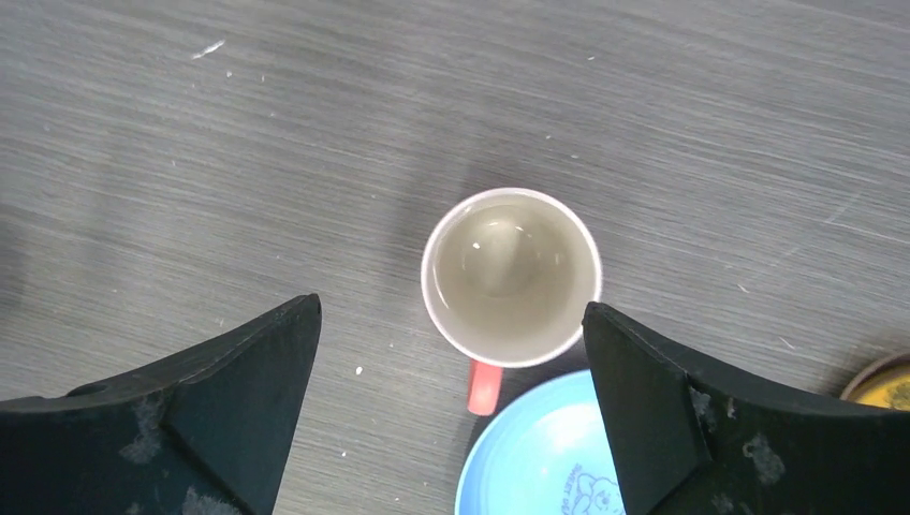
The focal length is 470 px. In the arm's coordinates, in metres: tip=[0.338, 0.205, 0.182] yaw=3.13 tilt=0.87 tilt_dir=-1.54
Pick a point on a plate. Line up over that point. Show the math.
Plate: at (539, 469)
Going straight down, the gripper lands at: (466, 280)
Offset right in the image ~ 0.050 m
Offset up in the image ~ -0.129 m
Image right, in the arm's axes = (cos(yaw), sin(yaw)) = (cos(3.13), sin(3.13)) = (-1.000, 0.012)
Image up, in the arm's axes = (-sin(yaw), cos(yaw)) = (-0.012, -1.000)
Move = offset right * image right + offset up * image up = 0.050 * (-1.000, 0.012) + (-0.129) * (-0.012, -1.000) = (-0.048, 0.130) m
Target = tip + move = (0.338, 0.205) + (-0.048, 0.130) = (0.290, 0.335) m
Length of the move = sqrt((-0.048)**2 + 0.130**2) = 0.139 m
Lined up already (within 0.02 m)? 0.139 >= 0.02, so no
